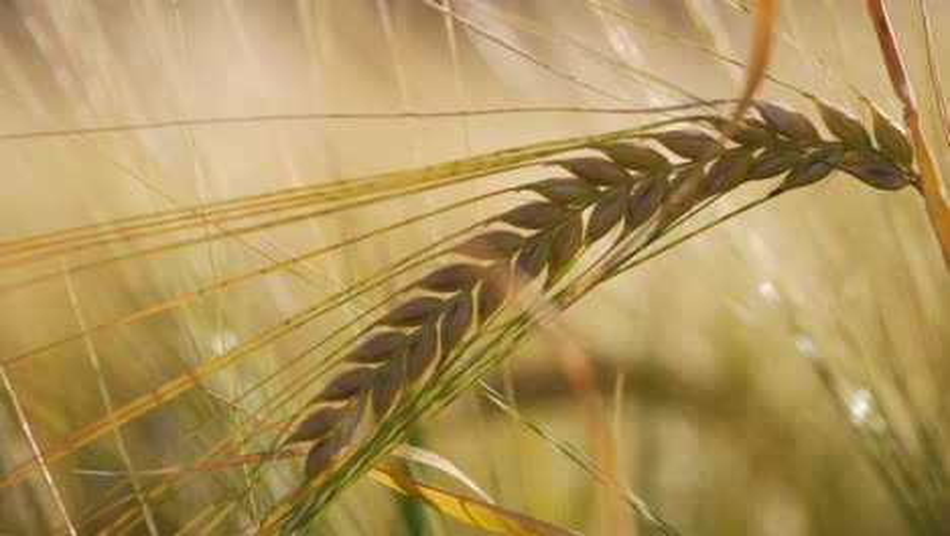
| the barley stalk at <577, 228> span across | 1.1 cm |
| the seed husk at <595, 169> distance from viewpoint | 26.2 cm |
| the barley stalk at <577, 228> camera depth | 26.1 cm |
